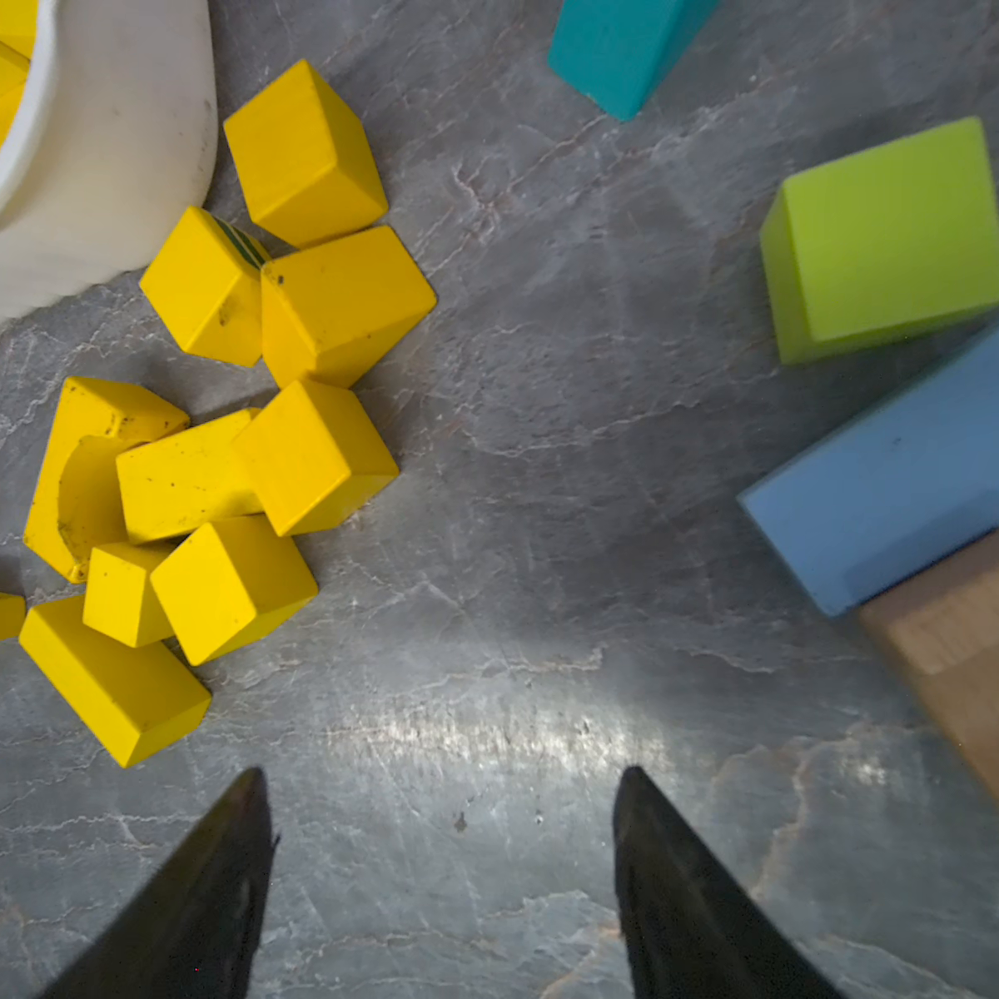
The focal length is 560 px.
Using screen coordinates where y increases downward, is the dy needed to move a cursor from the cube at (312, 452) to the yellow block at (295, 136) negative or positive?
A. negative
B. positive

A

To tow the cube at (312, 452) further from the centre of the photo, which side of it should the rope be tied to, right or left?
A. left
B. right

A

